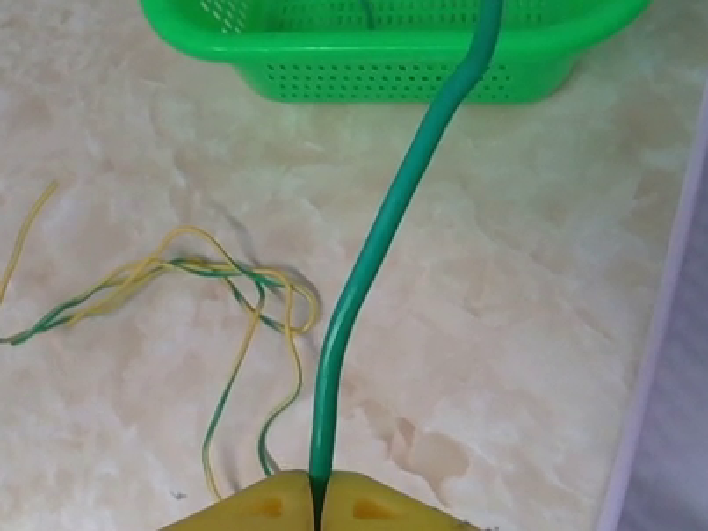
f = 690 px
Depth check: is the point at (x=7, y=30) in front of the point at (x=499, y=294) from the camera's point of view? (Y/N) Answer: N
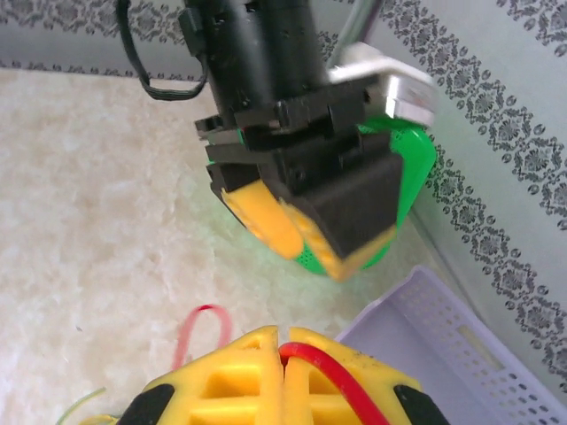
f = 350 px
Depth check: is the point at (x=190, y=299) in front of the point at (x=317, y=19) from the camera's point of view? (Y/N) Answer: Y
